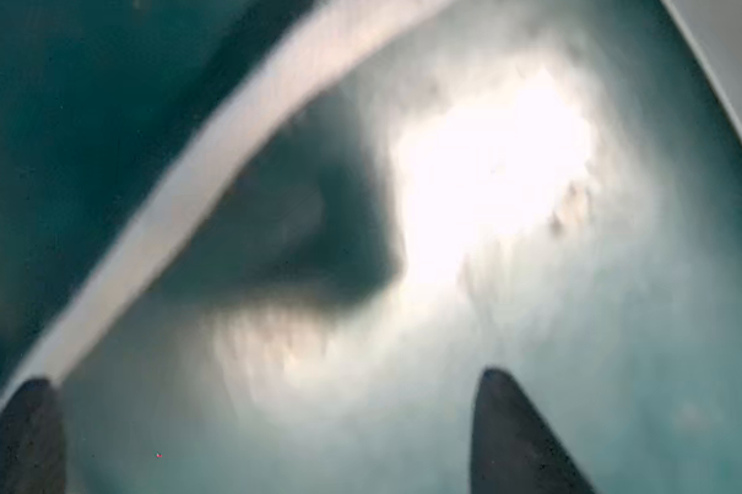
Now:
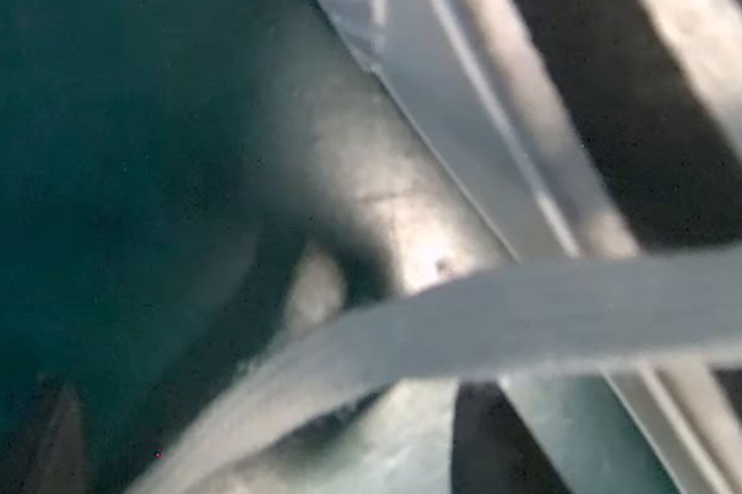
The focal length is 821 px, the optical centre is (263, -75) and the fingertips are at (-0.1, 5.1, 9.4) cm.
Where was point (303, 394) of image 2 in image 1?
[383, 16]
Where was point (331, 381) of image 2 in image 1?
out of view
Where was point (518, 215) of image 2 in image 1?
out of view
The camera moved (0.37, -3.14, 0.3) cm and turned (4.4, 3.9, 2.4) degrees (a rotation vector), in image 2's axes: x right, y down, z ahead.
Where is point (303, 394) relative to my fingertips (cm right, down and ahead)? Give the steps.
Same point in image 1: (383, 16)
Lens distortion: small, but non-square pixels can throw off triangulation
Estimated depth ~ 9.1 cm
Right of the camera ~ 0.4 cm
Down from the camera ~ 4.8 cm
From the fingertips = (right, down, depth) - fingertips = (0.4, 4.8, 9.1) - (-0.1, 5.1, 9.4) = (0.5, -0.3, -0.3) cm
Between the fingers? yes
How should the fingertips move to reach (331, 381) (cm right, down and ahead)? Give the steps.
Same point in image 1: out of view, so can't triangulate
Estimated depth ~ 8.7 cm
Right of the camera ~ 0.7 cm
Down from the camera ~ 4.5 cm
From the fingertips = (right, down, depth) - fingertips = (0.7, 4.5, 8.7) - (-0.1, 5.1, 9.4) = (0.8, -0.6, -0.7) cm
Between the fingers? yes
